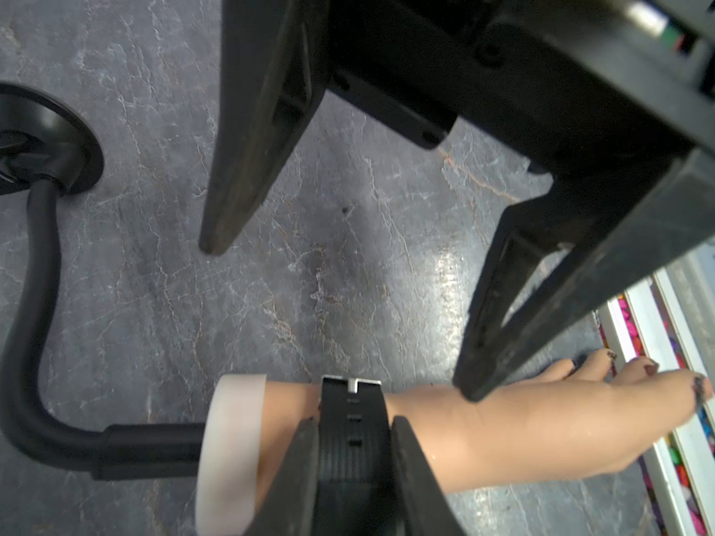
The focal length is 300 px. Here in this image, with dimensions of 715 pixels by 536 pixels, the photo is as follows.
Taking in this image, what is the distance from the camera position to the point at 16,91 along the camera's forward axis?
16.5 cm

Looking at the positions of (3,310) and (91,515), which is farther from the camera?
(3,310)

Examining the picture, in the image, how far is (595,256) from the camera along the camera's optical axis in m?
0.07

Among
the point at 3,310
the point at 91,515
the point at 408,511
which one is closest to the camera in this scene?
the point at 408,511

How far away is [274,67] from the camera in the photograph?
67mm

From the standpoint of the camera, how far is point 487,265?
0.391 ft

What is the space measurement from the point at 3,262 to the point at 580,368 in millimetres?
386

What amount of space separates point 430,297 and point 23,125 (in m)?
0.27

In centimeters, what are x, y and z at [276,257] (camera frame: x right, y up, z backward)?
(-5.8, 0.7, -20.9)

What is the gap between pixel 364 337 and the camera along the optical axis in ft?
0.66

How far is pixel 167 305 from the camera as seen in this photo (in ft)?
0.63

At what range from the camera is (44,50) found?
240 mm

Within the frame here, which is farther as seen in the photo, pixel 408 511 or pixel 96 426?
pixel 96 426

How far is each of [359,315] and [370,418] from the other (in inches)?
4.35

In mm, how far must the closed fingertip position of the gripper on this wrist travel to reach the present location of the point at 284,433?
20

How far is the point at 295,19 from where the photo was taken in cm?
6.4

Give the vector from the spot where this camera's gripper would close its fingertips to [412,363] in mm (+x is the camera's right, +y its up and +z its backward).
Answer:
(39, -9, -103)

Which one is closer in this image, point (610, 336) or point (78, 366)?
point (78, 366)

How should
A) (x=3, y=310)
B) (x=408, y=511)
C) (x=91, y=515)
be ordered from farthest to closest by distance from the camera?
(x=3, y=310), (x=91, y=515), (x=408, y=511)

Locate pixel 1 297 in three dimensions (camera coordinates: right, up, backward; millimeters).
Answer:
(-229, -18, -183)

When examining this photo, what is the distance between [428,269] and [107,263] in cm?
22.1

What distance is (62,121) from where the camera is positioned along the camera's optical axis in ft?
0.56

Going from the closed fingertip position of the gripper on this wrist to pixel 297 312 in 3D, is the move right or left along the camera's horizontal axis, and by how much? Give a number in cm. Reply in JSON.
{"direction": "left", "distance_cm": 3.7}

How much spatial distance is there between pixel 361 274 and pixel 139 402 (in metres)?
0.16

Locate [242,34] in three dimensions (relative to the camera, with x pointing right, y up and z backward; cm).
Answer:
(-2.5, 4.8, -6.4)

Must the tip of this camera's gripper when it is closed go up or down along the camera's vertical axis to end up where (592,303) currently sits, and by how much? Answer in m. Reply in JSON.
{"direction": "up", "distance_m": 0.041}
